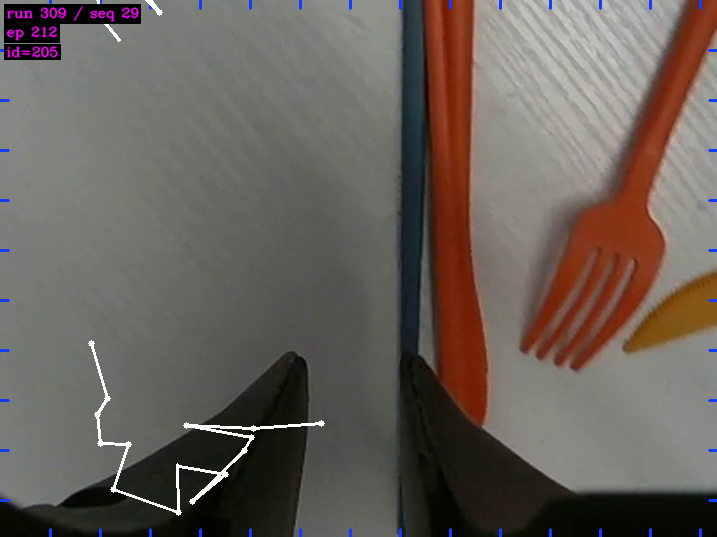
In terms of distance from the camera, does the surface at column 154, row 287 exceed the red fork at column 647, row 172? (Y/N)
Y.
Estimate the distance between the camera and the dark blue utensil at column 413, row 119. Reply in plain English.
By my estimate, the dark blue utensil at column 413, row 119 is 0.175 meters from the camera.
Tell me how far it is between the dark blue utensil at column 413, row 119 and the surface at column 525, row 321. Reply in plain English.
Taking depth into account, the dark blue utensil at column 413, row 119 and the surface at column 525, row 321 are 0.060 meters apart.
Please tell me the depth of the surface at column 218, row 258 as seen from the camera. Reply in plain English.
The picture puts the surface at column 218, row 258 at a depth of 0.190 meters.
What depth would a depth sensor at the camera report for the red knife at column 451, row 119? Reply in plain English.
The distance from the camera to the red knife at column 451, row 119 is 0.172 meters.
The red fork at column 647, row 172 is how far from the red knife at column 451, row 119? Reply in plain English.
The Euclidean distance from the red knife at column 451, row 119 to the red fork at column 647, row 172 measures 0.049 meters.
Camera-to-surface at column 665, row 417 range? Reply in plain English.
Along the camera's viewing axis, the surface at column 665, row 417 is 0.189 meters out.
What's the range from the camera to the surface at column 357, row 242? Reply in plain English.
The depth of the surface at column 357, row 242 is 0.185 meters.
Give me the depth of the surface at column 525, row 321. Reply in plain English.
The z-distance from the camera to the surface at column 525, row 321 is 0.186 meters.
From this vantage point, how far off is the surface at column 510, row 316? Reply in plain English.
The surface at column 510, row 316 sits 0.186 meters from the camera.
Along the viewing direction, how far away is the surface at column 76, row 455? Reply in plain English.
The z-distance from the camera to the surface at column 76, row 455 is 0.210 meters.
